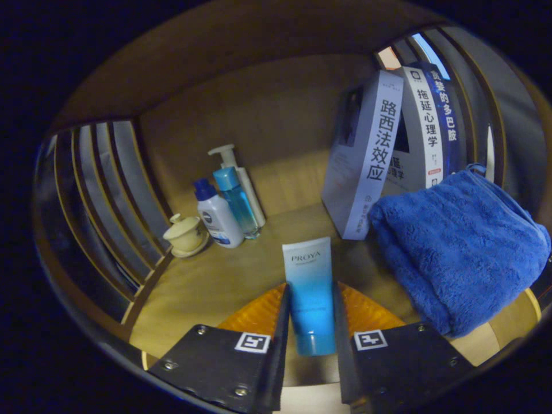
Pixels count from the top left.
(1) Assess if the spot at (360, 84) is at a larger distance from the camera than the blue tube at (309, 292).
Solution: yep
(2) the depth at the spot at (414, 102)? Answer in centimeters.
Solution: 13.8 centimeters
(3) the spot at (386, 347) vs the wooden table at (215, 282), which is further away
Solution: the wooden table at (215, 282)
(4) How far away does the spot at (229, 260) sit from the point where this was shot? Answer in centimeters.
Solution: 28.1 centimeters
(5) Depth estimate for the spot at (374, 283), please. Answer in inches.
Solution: 6.2 inches
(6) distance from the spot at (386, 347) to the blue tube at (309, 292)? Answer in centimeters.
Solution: 8.5 centimeters
